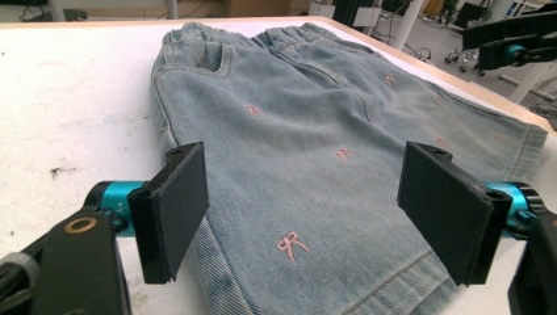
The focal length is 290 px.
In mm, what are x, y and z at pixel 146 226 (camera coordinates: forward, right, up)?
(70, -33, -17)

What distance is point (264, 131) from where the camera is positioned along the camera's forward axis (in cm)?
21.9

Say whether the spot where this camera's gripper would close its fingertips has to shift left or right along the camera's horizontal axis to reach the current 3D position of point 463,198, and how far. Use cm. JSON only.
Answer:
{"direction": "right", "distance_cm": 3.9}

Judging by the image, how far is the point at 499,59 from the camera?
263mm

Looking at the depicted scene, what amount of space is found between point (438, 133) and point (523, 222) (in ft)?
0.834

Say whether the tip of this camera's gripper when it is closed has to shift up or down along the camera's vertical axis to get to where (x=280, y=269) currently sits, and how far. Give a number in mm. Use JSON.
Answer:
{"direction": "down", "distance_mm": 53}

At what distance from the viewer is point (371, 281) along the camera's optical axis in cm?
15.8

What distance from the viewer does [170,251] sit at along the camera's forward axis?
7.4 cm

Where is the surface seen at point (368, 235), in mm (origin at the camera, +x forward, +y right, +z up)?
(182, 58, -50)

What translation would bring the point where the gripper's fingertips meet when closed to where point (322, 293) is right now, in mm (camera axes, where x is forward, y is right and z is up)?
(33, 13, -62)

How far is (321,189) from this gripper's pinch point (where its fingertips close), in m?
0.097

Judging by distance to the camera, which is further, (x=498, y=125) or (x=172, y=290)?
(x=498, y=125)

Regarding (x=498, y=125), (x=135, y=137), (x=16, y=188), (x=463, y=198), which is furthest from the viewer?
(x=498, y=125)

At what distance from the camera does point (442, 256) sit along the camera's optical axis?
0.273 feet

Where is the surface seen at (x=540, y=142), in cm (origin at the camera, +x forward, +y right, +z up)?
(30.6, 28.3, 1.6)

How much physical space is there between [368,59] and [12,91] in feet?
1.134

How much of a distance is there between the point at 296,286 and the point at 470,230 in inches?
3.82

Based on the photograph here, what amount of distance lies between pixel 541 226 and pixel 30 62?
14.30 inches

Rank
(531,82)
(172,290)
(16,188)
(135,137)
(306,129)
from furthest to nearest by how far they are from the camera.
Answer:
(531,82) > (306,129) > (135,137) > (16,188) > (172,290)

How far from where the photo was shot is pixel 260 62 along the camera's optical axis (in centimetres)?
27.7

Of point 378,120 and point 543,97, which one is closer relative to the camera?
point 378,120

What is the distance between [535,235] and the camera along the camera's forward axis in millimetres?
62

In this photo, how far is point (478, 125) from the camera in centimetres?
32.6

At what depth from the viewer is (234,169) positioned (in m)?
0.194

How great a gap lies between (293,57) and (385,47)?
0.313 metres

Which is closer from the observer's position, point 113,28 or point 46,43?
point 46,43

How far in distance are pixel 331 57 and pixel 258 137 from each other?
16.1cm
